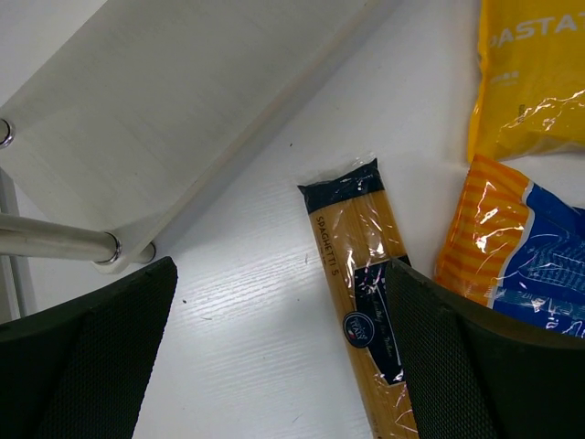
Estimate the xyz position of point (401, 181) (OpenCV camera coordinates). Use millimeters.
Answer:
(112, -42, 367)

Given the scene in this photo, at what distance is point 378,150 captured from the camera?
1.228ft

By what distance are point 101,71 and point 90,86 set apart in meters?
0.018

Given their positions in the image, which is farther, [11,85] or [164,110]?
[11,85]

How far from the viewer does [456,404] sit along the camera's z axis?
8.0 cm

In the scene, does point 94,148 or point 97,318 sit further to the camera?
point 94,148

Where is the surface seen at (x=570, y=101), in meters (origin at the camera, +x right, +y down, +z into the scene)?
(0.240, -0.105, 0.307)

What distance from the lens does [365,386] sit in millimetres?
319

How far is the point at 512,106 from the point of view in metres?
0.326

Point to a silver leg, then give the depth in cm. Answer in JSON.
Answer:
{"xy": [55, 240], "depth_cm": 24.1}

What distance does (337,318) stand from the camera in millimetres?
351

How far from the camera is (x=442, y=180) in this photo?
1.192ft

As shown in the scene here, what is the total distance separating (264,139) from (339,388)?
26.3cm

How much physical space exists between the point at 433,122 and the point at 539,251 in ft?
0.540

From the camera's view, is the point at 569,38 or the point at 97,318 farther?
the point at 569,38

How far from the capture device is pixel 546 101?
12.37 inches

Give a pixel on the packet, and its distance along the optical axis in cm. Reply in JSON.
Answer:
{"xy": [361, 275], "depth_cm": 32.7}

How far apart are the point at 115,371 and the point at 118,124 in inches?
11.38

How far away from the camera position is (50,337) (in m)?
0.072
